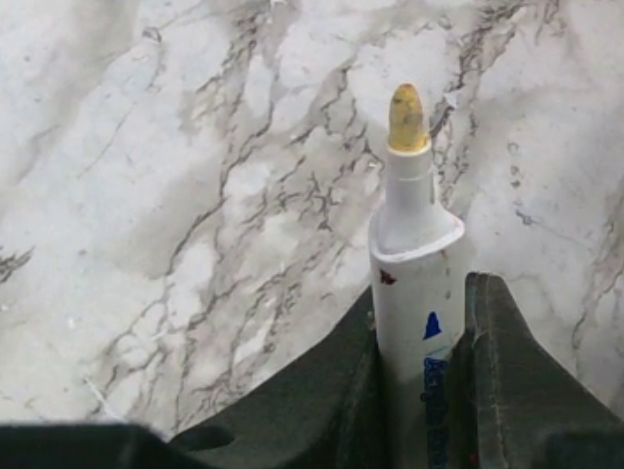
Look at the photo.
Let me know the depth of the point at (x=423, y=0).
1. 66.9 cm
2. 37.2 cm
2
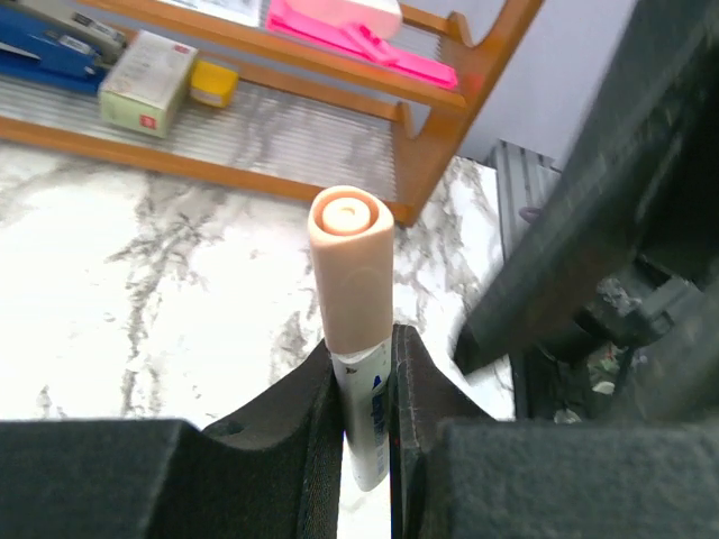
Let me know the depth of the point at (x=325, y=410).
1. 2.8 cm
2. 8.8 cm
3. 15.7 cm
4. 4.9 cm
2
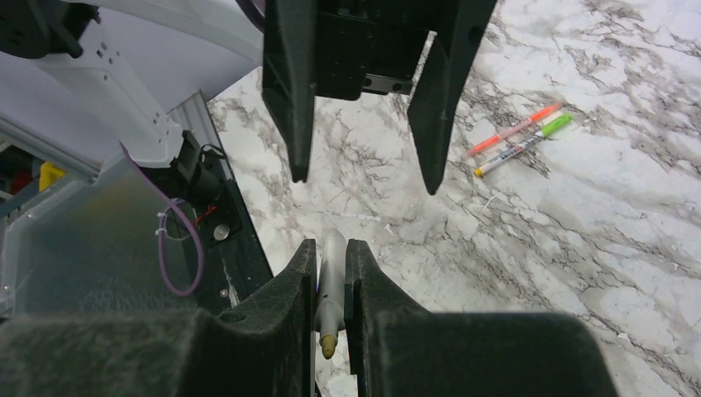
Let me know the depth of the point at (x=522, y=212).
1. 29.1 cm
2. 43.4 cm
2
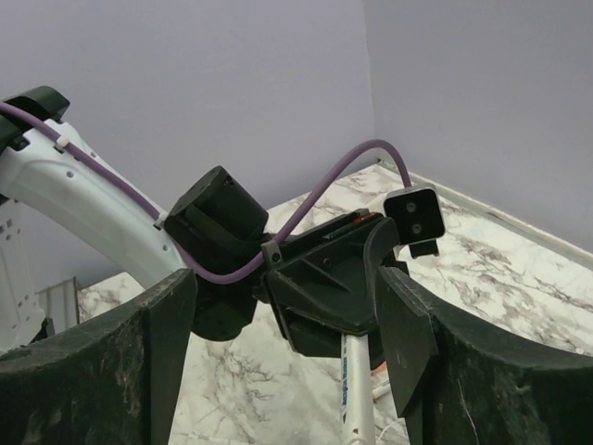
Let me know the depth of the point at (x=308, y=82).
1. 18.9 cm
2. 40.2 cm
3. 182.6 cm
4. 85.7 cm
4
